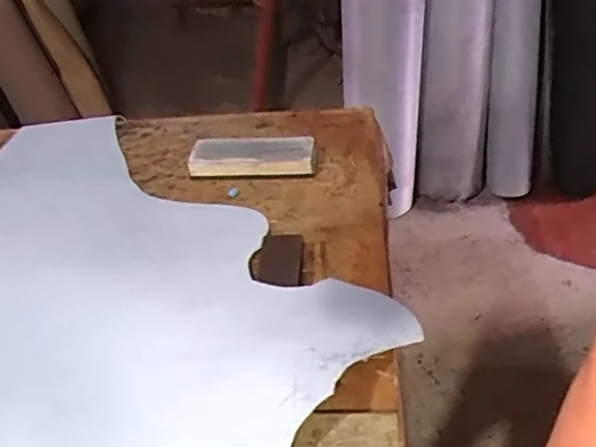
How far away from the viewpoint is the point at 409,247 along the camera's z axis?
6.083 ft

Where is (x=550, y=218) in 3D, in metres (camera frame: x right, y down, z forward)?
(0.812, -0.015, 1.862)

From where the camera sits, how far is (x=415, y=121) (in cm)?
182.7

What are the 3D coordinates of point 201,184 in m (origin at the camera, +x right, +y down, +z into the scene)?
(-0.140, -0.057, 0.839)

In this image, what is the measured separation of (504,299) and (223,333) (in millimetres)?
1274

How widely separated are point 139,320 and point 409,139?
1.403 metres

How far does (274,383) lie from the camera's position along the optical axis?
1.715 ft

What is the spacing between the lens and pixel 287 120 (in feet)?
3.018

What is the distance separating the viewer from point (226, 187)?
2.709ft

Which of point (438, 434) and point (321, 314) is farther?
point (438, 434)

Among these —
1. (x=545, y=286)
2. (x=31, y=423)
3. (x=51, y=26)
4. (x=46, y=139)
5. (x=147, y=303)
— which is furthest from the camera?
(x=51, y=26)

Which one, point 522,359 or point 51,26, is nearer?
point 522,359

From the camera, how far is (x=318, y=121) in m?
0.941

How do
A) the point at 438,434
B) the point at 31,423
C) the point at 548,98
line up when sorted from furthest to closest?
the point at 548,98
the point at 438,434
the point at 31,423

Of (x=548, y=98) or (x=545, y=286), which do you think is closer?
(x=545, y=286)

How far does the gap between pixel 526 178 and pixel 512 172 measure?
4.9cm

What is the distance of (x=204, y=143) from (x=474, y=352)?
1011 mm

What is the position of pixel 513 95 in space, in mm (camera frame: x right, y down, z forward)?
(698, -416, 1877)

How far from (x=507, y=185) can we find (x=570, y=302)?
1.599 ft

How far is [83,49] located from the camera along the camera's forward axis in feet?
7.993

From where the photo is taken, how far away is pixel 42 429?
1.753 ft

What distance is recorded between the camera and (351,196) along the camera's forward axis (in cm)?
78.6

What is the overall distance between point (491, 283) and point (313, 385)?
1330 millimetres
